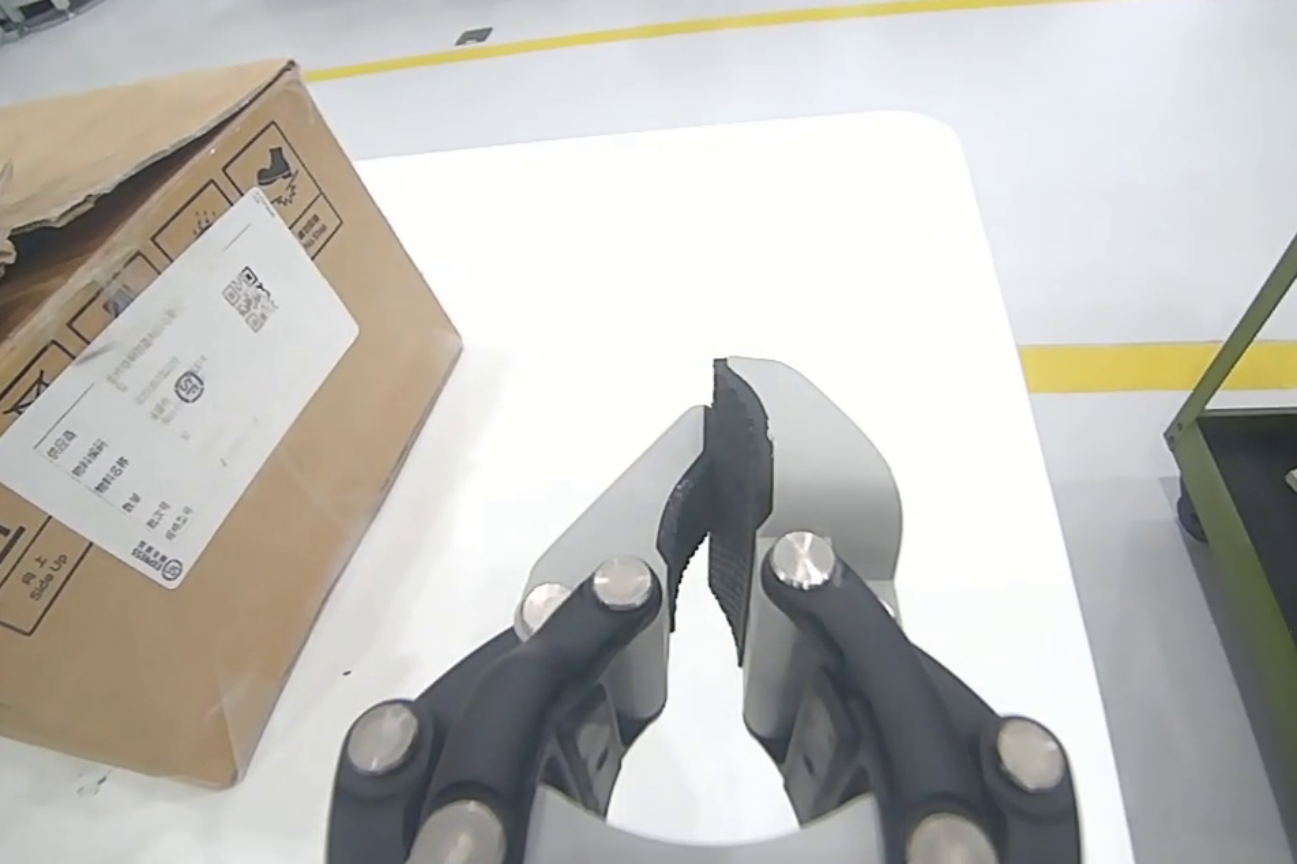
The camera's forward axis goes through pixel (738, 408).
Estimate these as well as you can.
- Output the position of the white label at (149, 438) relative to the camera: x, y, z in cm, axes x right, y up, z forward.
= (-18.2, -0.8, 20.4)
